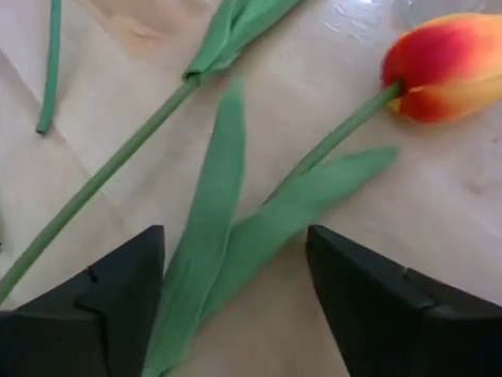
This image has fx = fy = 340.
What move in the gripper's own frame would carry the fingertips to the yellow-orange tulip at (x=466, y=63) in inches? A rough figure will do. -> 2 right; 2 up; 0 forward
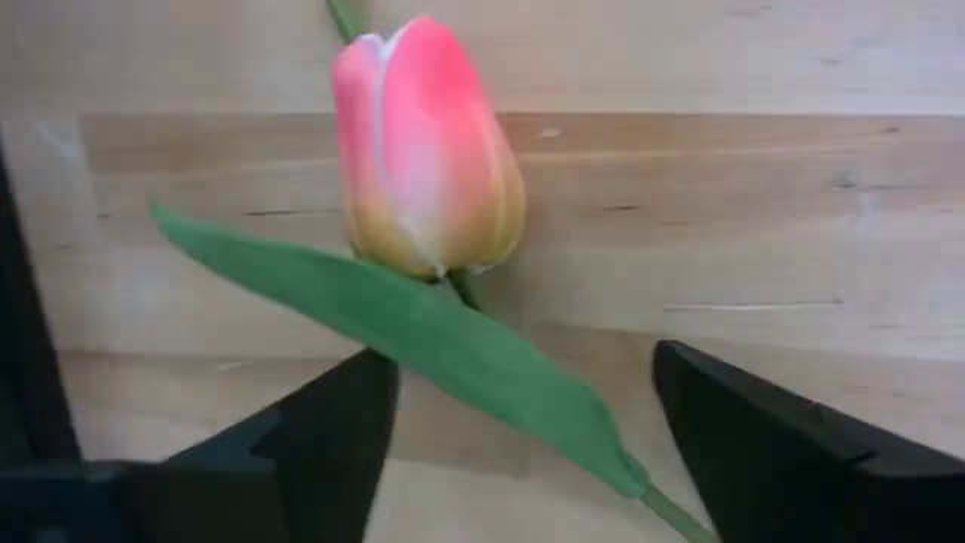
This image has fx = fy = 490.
What move in the gripper's own frame would carry the fingertips to the pink tulip at (x=430, y=144) in inches? A rough figure will do. -> 1 left; 2 up; 0 back
